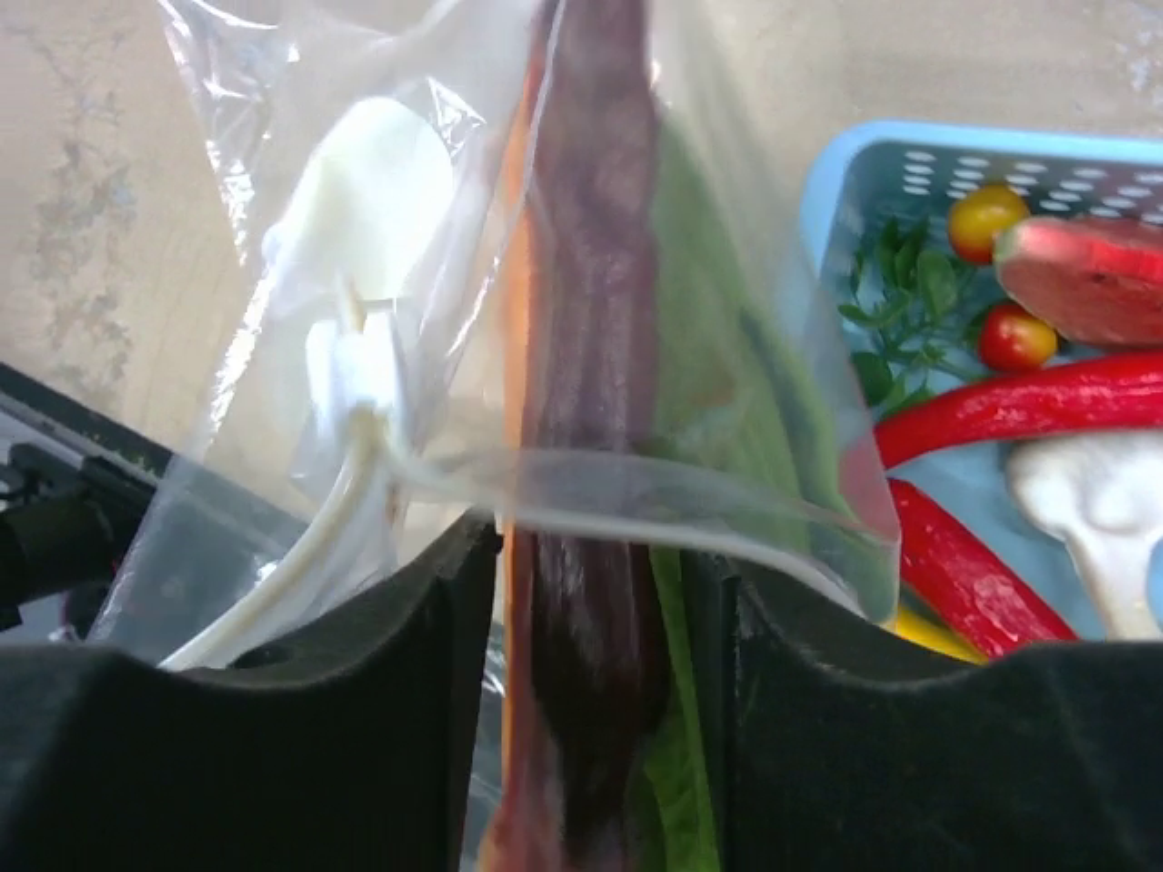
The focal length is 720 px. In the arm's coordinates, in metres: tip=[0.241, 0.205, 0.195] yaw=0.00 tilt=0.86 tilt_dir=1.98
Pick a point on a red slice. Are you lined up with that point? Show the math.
Red slice: at (1087, 273)
Spot straight below the gripper: (588, 521)
Offset right in the image ≈ 0.103 m
Offset up in the image ≈ 0.057 m
Image right, in the arm's axes = (cos(yaw), sin(yaw)) = (cos(0.00), sin(0.00)) = (1.000, 0.000)
Image up, in the arm's axes = (-sin(yaw), cos(yaw)) = (0.000, 1.000)
Move = offset right × image right + offset up × image up = 0.103 × (1.000, 0.000) + 0.057 × (0.000, 1.000) = (0.103, 0.057) m
Goal = tip + move = (0.241, 0.205) + (0.103, 0.057) = (0.344, 0.262) m
Distance to move = √(0.103² + 0.057²) = 0.118 m
Lined up (within 0.02 m)? 0.118 ≥ 0.02, so no
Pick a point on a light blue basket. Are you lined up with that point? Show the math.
Light blue basket: at (882, 171)
Spot straight below the gripper: (588, 521)
Offset right in the image ≈ 0.048 m
Offset up in the image ≈ 0.092 m
Image right, in the arm's axes = (cos(yaw), sin(yaw)) = (cos(0.00), sin(0.00)) = (1.000, 0.000)
Image up, in the arm's axes = (-sin(yaw), cos(yaw)) = (0.000, 1.000)
Move = offset right × image right + offset up × image up = 0.048 × (1.000, 0.000) + 0.092 × (0.000, 1.000) = (0.048, 0.092) m
Goal = tip + move = (0.241, 0.205) + (0.048, 0.092) = (0.289, 0.297) m
Distance to move = √(0.048² + 0.092²) = 0.104 m
Lined up (within 0.02 m)? 0.104 ≥ 0.02, so no
